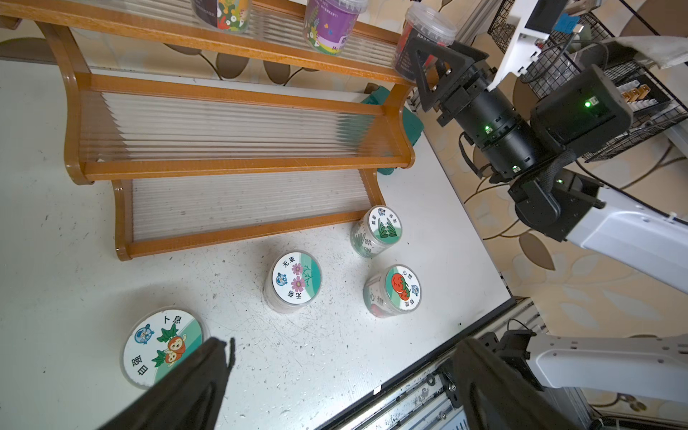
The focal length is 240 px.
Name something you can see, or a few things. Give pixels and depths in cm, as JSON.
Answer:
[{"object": "carrot-lidded jar", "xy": [164, 346], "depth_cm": 28.0}]

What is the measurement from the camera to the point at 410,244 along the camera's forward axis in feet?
1.972

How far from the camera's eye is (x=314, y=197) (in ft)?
1.796

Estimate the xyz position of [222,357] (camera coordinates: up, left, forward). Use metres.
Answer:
(-0.054, 0.048, 0.096)

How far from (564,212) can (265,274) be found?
444 millimetres

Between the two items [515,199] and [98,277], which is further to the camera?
[98,277]

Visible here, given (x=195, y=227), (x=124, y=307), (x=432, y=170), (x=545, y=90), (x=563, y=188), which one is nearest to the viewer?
(x=563, y=188)

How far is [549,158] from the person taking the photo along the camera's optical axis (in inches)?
10.97

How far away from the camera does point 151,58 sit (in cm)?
52.1

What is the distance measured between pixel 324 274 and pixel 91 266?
1.172 ft

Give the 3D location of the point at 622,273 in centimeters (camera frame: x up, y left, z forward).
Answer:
(-12.5, -62.8, 53.9)

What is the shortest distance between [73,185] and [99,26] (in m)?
0.323

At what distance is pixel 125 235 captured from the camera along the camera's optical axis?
13.87 inches

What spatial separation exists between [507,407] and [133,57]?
74.9cm

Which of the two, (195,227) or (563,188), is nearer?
(563,188)

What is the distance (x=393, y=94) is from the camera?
49.4cm

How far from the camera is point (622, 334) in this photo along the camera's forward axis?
55.1 centimetres

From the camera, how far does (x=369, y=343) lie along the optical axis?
46.1 centimetres
